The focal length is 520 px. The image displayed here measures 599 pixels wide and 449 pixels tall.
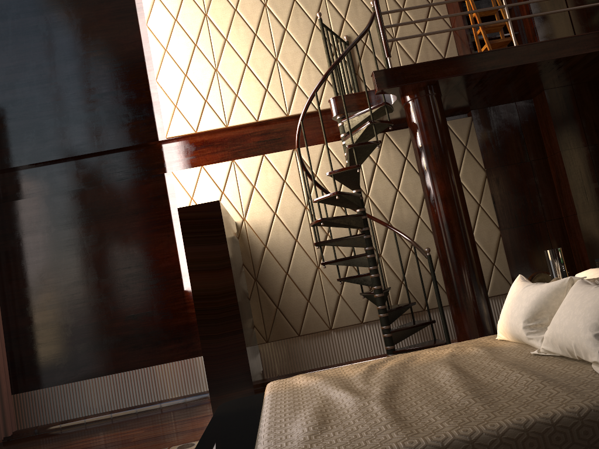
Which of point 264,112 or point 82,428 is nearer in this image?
point 82,428

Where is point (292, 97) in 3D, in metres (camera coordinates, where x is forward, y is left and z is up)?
(5.12, 0.07, 1.25)

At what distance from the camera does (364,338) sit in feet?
16.0

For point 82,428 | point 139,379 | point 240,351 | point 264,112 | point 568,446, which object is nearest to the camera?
point 568,446

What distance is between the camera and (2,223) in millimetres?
4903

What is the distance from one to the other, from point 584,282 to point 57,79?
16.2ft

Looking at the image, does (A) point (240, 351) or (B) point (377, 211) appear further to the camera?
(B) point (377, 211)

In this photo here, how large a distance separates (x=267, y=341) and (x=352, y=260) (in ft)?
3.79

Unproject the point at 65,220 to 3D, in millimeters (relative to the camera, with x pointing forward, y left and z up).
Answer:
(4925, 2219, 42)

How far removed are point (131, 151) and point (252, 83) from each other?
136 centimetres

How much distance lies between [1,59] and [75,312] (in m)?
2.59

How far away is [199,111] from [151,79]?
59cm

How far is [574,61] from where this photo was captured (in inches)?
168

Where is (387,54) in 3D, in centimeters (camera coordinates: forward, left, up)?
(412, -70, 136)

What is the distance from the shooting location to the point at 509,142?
512 cm

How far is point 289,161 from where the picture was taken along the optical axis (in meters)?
5.03

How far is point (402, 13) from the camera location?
5257mm

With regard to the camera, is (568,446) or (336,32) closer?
(568,446)

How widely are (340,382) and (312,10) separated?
4.09 m

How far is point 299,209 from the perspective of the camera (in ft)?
16.3

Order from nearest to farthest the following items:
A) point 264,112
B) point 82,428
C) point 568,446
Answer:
point 568,446
point 82,428
point 264,112

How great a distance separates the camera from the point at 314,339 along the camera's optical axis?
191 inches

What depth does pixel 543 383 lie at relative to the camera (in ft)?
5.31
